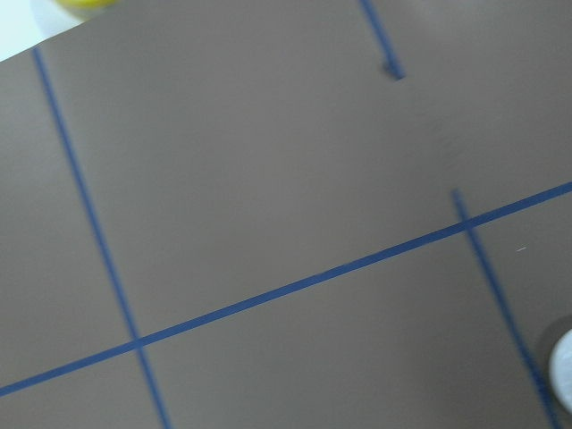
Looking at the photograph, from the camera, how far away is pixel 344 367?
1.487ft

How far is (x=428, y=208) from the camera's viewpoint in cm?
45.0

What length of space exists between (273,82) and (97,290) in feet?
1.05

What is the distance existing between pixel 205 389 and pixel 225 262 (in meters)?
0.15

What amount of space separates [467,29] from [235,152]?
29.0 centimetres

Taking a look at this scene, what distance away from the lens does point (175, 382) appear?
18.81 inches

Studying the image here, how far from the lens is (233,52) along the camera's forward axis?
19.27 inches

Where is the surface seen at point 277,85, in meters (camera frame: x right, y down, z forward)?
(-0.010, -0.152, 0.480)

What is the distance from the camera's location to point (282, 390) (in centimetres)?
46.1

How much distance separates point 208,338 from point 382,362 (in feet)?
0.64

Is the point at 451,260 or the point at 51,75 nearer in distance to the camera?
the point at 451,260

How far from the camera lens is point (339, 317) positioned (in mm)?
457

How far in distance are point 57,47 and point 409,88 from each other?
1.425ft

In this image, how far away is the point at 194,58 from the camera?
0.50 m

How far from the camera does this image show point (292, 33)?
48.1 centimetres

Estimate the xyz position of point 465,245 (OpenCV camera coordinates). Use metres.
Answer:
(0.190, 0.030, 0.443)

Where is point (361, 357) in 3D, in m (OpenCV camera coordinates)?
(0.081, 0.152, 0.451)

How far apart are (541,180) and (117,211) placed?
47.5 cm

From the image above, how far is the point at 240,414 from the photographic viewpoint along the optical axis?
0.47 metres

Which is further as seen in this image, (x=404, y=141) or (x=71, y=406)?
(x=71, y=406)

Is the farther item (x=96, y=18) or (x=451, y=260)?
(x=96, y=18)
